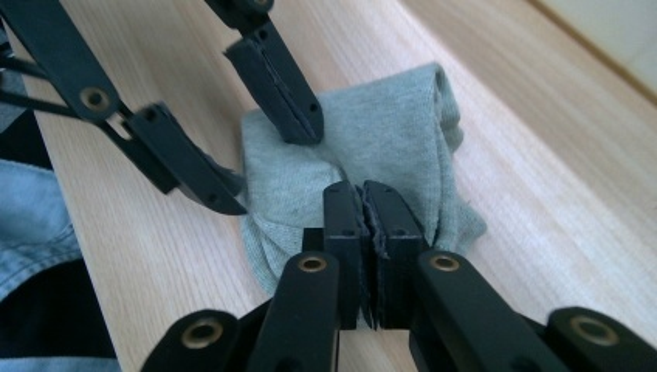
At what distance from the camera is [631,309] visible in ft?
0.353

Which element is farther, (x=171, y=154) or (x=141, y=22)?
(x=141, y=22)

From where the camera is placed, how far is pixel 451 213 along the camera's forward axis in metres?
0.096

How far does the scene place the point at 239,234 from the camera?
129 millimetres

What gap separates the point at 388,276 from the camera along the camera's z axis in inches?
2.72

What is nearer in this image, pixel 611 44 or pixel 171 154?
pixel 171 154

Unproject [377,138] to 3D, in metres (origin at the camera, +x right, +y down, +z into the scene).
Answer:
(0.014, -0.014, 0.098)

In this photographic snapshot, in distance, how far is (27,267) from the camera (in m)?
0.206

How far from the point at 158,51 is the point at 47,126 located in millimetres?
62

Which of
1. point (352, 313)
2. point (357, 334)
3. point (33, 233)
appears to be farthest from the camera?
point (33, 233)

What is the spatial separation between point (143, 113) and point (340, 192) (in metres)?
0.053

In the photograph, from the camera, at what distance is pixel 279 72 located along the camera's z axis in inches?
4.20

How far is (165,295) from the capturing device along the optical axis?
4.89 inches

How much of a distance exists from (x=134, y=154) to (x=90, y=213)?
7.3cm

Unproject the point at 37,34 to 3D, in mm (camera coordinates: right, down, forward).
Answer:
(-62, -32, 72)

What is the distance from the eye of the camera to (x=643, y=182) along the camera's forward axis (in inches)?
4.72

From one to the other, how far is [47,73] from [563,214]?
0.157 metres
